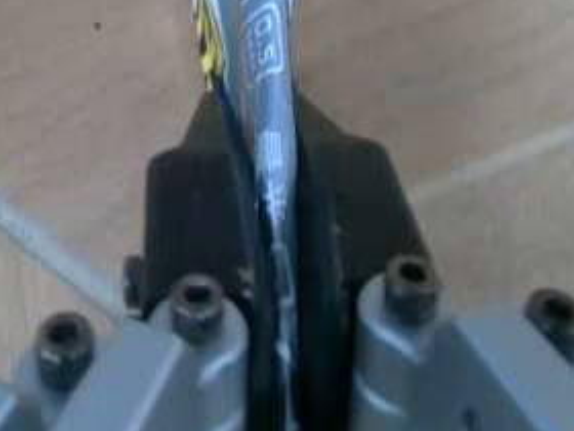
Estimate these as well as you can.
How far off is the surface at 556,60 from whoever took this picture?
roughly 5.5 in
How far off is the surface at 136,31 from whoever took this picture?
roughly 5.7 in
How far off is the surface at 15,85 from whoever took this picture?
roughly 5.7 in
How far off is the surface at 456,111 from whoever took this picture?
roughly 5.5 in
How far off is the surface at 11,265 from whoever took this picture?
roughly 5.4 in
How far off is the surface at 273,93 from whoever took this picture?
roughly 4.5 in
